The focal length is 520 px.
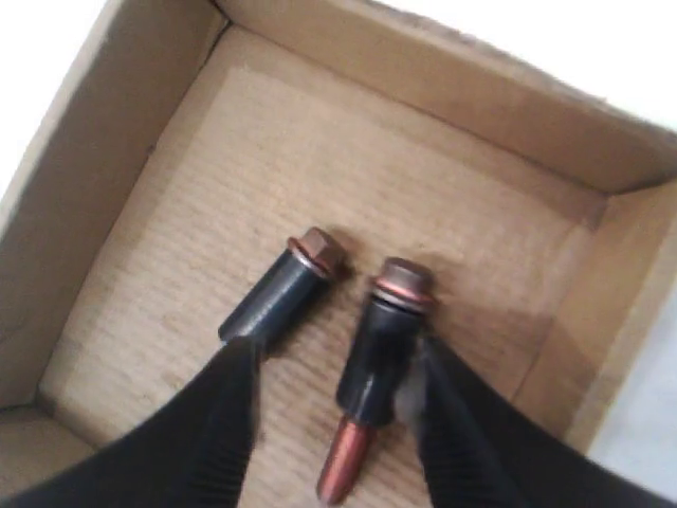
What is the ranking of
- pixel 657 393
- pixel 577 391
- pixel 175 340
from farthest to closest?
1. pixel 175 340
2. pixel 657 393
3. pixel 577 391

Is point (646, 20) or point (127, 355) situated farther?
point (127, 355)

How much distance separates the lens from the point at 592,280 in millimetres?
142

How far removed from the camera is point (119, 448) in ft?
0.241

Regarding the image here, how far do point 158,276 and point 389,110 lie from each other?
0.097m

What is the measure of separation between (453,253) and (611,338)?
2.17 inches

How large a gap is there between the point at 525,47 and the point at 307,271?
0.097 meters

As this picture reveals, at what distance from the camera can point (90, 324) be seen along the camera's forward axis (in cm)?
18.3

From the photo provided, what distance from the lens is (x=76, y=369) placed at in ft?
0.606

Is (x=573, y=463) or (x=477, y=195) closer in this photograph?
(x=573, y=463)

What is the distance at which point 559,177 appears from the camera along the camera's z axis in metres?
0.159

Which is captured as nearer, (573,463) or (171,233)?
(573,463)

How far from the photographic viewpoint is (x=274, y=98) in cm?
17.9

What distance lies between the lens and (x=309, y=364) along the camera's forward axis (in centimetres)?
16.8

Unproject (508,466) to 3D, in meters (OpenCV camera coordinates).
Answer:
(0.022, 0.031, 0.070)

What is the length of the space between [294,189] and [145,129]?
0.053 meters

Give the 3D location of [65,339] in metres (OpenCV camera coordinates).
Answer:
(-0.096, 0.037, 0.182)

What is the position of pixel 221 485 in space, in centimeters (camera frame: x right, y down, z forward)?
(-2.0, 4.2, 8.8)

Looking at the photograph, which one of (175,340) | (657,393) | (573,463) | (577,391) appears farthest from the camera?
(175,340)

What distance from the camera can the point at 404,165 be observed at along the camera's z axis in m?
0.168

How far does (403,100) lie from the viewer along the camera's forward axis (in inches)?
6.67

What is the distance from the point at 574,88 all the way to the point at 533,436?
88mm

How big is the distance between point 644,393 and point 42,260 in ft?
0.599
